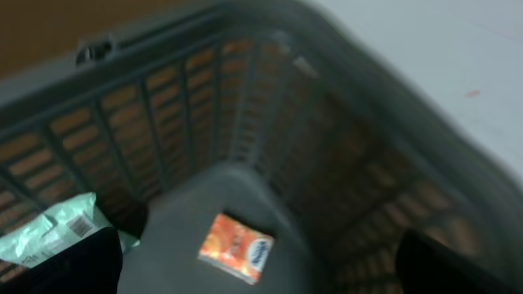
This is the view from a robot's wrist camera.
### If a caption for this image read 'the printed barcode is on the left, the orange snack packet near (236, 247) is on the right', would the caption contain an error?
No

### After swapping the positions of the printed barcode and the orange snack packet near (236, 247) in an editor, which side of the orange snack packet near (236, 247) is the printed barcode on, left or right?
Right

